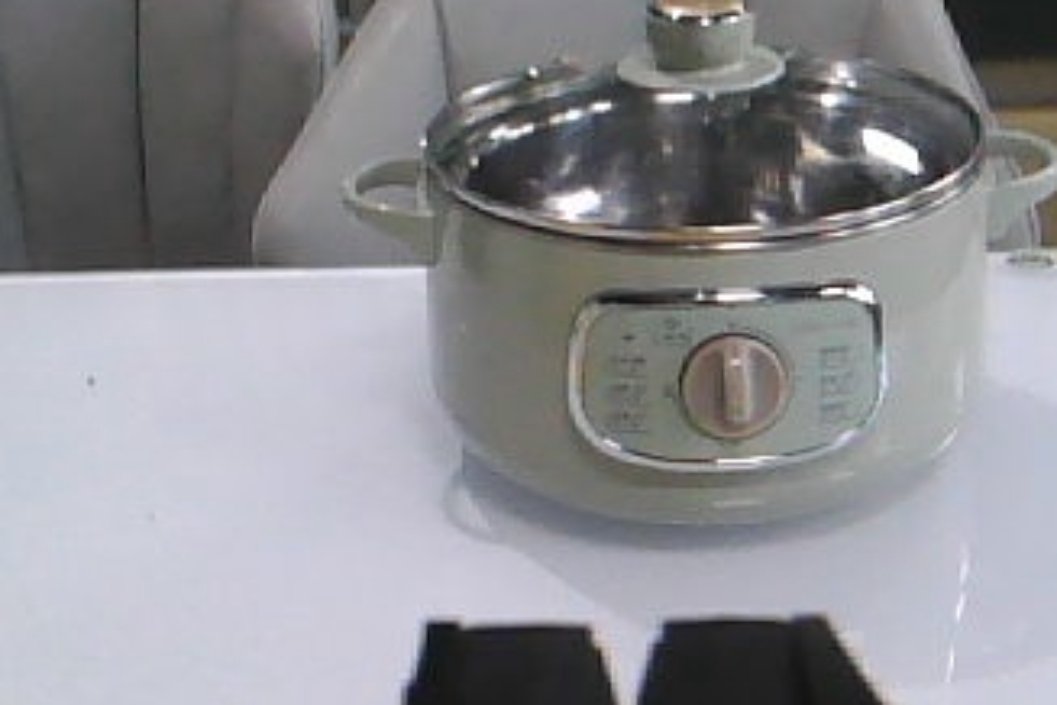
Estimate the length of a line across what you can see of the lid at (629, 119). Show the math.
Actual size ≈ 23.7 cm
Opposite edges: (434, 119), (981, 119)
Apparent size = 981 − 434 = 547 px
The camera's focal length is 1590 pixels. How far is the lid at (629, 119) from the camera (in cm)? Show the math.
Distance from the camera = focal length × actual size / apparent size = 1590 × 23.7 / 547 = 68.9 cm
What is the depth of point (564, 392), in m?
0.612
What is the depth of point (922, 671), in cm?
57.5
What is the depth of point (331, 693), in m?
0.573
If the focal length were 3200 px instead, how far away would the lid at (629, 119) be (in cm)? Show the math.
Distance from the camera = focal length × actual size / apparent size = 3200 × 23.7 / 547 = 138.6 cm
